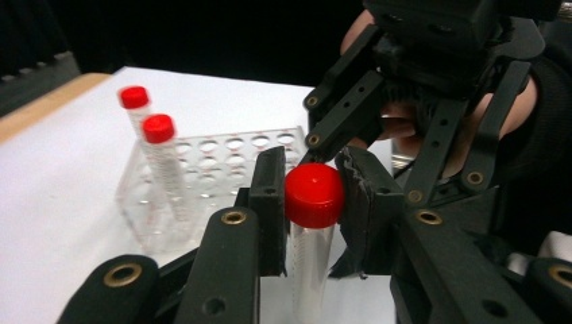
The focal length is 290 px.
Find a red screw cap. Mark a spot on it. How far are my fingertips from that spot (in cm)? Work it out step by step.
Where the fingertips would meet: pixel (311, 181), depth: about 11.4 cm
Red screw cap: pixel (134, 97), depth: about 22.5 cm
Forward = object depth - fingertip depth = 22.5 - 11.4 = 11.1 cm
Right of the fingertips: about -12.7 cm
Down from the fingertips: about -5.7 cm
Total distance = sqrt(forward^2 + right^2 + down^2) = sqrt(11.1^2 + (-12.7)^2 + (-5.7)^2) = 17.8 cm
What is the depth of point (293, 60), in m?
1.025
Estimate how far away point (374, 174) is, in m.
0.082
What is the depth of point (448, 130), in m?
0.120
